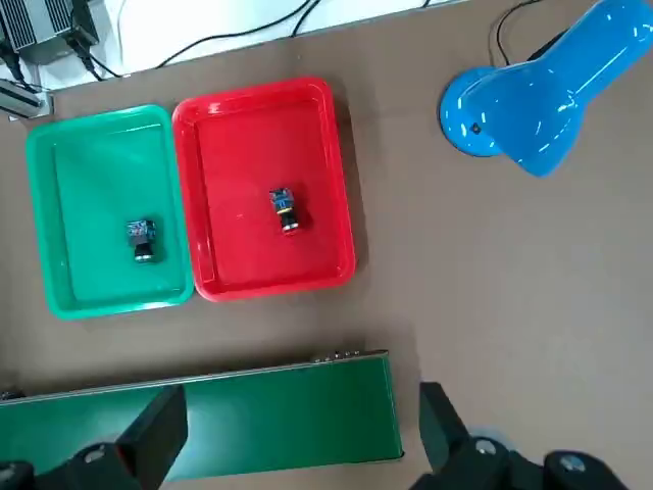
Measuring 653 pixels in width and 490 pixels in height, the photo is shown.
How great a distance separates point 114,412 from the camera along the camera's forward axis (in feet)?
2.002

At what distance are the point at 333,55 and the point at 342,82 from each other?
1.84 inches

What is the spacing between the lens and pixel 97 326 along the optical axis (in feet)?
2.254

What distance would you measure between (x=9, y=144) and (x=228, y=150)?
1.319ft

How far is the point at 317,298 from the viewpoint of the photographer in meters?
0.651

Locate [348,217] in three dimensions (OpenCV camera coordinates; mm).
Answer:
(32, -45, 616)

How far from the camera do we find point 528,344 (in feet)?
2.040

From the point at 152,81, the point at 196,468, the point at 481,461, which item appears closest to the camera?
the point at 481,461

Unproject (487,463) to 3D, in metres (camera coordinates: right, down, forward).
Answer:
(0.036, 0.049, 0.089)

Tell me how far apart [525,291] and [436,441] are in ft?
1.903

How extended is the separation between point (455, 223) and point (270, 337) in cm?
35.5

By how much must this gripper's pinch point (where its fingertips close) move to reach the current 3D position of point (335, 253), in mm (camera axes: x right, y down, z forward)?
(20, -43, 489)

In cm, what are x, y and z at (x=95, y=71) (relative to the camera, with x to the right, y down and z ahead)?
(-40.3, -30.3, 67.8)

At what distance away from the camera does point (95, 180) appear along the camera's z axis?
68.2 cm

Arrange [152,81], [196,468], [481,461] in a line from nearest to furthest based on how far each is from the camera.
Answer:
1. [481,461]
2. [196,468]
3. [152,81]

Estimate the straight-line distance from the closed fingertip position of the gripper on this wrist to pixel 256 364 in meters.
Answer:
0.537

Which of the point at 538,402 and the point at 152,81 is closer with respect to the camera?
the point at 538,402

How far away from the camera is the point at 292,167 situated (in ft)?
2.132

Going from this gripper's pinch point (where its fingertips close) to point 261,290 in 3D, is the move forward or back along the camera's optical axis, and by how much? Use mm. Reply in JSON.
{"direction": "forward", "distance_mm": 471}

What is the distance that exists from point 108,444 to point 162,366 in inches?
25.25

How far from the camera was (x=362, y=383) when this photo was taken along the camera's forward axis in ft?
1.896

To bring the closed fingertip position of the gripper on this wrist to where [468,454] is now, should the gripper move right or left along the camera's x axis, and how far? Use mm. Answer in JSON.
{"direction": "right", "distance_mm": 42}

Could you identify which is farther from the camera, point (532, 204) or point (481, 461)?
point (532, 204)

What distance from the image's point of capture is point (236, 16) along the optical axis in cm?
65.7

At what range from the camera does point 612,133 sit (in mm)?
607

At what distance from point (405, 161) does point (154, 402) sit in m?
0.573
